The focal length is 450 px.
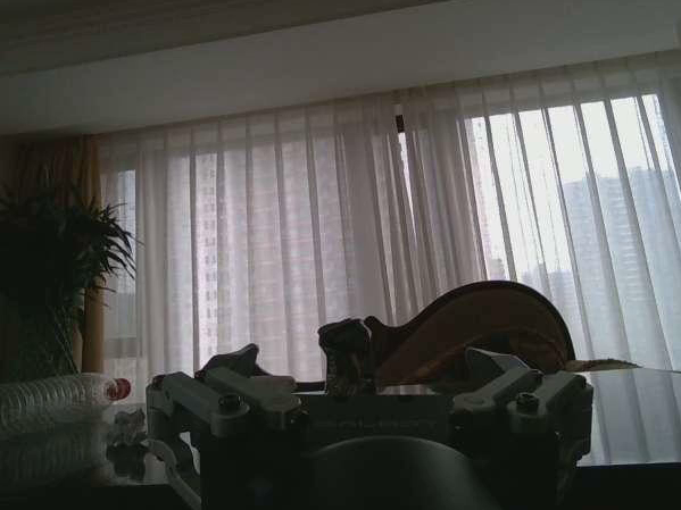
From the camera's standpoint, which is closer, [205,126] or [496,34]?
[496,34]

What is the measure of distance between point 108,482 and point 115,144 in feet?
10.175

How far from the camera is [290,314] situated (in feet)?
8.522

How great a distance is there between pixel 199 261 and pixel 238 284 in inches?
11.50

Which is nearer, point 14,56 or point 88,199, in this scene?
point 14,56

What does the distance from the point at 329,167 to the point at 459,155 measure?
2.602ft

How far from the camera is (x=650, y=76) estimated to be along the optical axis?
2.586 meters

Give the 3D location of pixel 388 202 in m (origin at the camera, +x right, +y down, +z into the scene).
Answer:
(0.284, -0.312, 2.656)

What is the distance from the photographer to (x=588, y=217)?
2.488 m

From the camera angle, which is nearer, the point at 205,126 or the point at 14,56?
the point at 14,56

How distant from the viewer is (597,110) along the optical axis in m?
2.598

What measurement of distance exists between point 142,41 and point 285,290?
1454 millimetres

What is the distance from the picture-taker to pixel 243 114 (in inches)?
112.68

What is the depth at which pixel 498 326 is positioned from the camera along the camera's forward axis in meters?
1.783

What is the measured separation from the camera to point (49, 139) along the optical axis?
2797mm

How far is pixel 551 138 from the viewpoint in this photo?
260.0 cm

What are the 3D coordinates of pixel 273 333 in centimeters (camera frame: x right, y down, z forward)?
(-38.9, 45.6, 259.0)
